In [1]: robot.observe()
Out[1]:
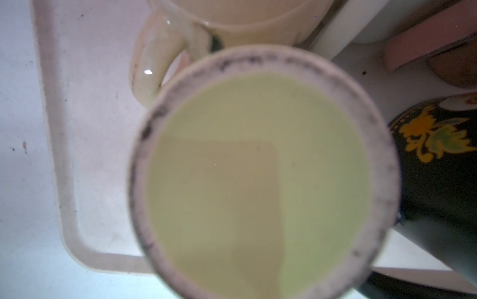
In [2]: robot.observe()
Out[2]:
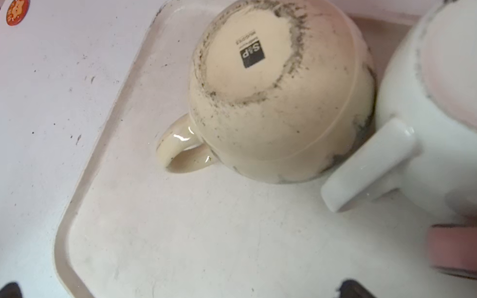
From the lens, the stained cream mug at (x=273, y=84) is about 6 inches away.
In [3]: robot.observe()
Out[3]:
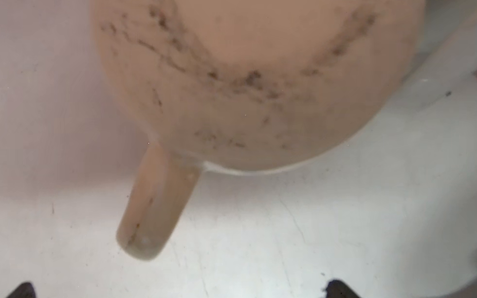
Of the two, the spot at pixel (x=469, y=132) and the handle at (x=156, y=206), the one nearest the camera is the handle at (x=156, y=206).
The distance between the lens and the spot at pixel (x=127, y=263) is 6 inches.
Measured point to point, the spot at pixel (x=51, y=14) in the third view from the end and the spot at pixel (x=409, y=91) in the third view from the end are 11 inches apart.
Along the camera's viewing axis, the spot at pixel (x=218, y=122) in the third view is 3 inches out.
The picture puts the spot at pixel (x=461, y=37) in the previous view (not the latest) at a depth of 4 inches.
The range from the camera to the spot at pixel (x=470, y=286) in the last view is 7 inches.
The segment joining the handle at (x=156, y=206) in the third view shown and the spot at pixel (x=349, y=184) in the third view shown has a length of 4 inches.
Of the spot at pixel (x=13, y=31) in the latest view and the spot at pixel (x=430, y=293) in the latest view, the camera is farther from the spot at pixel (x=430, y=293) in the latest view.
